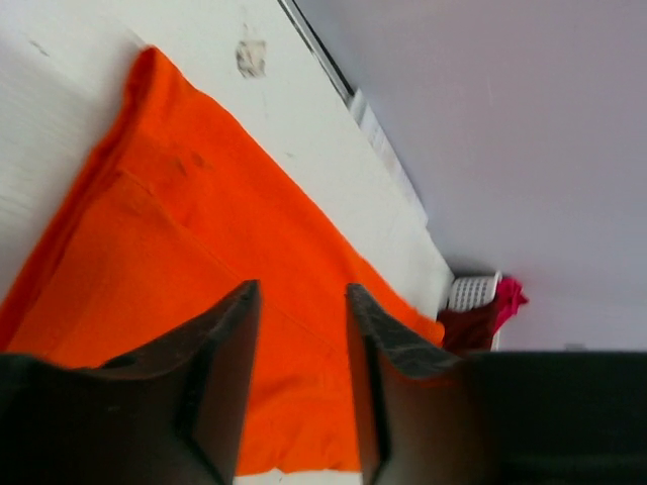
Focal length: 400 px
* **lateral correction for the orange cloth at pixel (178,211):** left
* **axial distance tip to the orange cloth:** 5 cm
